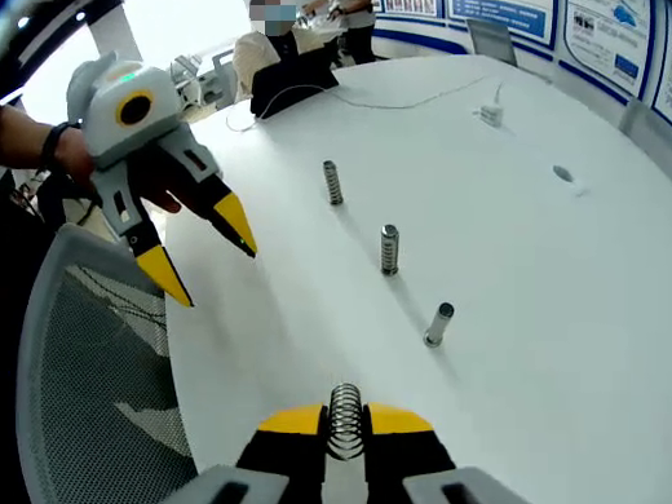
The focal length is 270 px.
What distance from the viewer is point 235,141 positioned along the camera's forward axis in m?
0.50

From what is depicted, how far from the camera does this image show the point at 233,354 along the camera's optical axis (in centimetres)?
22.8

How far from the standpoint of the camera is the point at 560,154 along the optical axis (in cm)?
33.8

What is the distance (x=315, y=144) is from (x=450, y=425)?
42.1 centimetres

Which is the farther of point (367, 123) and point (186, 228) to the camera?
point (367, 123)

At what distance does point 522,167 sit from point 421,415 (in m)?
0.36

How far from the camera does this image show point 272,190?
0.36 m

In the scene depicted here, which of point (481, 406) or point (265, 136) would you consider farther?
point (265, 136)

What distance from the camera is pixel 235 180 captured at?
15.76 inches

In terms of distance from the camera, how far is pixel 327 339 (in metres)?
0.22

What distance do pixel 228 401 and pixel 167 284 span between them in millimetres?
123

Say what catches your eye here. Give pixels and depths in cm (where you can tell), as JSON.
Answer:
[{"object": "small spring", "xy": [344, 415], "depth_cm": 10.4}, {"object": "mesh chair", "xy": [97, 385]}]

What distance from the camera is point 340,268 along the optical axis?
26.7cm

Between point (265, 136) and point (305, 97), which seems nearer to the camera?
point (265, 136)

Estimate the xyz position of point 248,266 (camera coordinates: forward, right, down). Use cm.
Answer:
(28.8, -9.6, 1.5)

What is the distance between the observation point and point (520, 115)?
42.7 centimetres

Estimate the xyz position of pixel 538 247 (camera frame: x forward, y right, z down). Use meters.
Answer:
(0.240, 0.222, -0.011)

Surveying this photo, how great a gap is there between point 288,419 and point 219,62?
1.47 m
